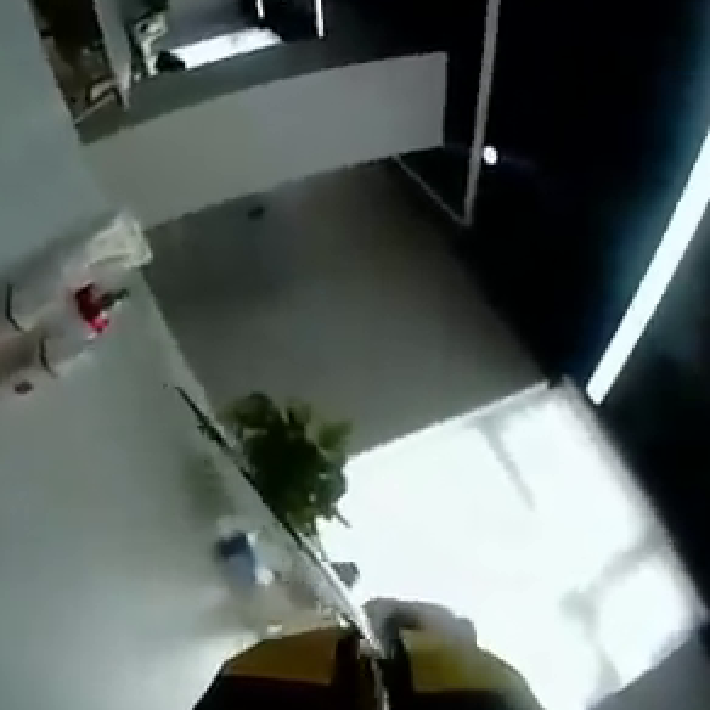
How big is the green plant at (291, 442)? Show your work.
True size: about 34.1 cm
Endpoints: (256, 391), (337, 507)
Size in the image = sqrt((337 - 256)^2 + (507 - 391)^2) = 141 px
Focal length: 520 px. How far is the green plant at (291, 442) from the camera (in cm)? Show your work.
Depth = focal length * true size / size in the image = 520 * 34.1 / 141 = 125.8 cm
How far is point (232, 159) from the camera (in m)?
2.54
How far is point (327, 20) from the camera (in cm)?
403.8
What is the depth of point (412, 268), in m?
3.26
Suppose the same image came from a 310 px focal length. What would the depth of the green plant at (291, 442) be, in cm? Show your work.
Depth = focal length * true size / size in the image = 310 * 34.1 / 141 = 75.0 cm
